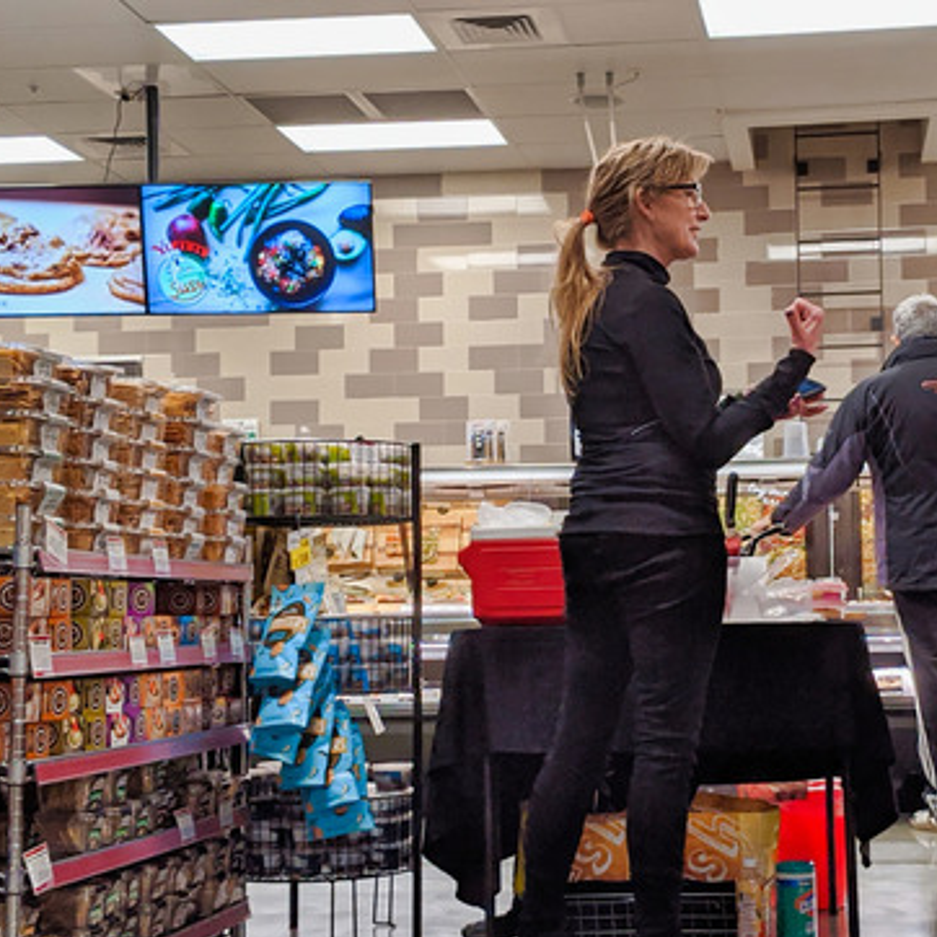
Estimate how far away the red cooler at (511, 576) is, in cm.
357.0
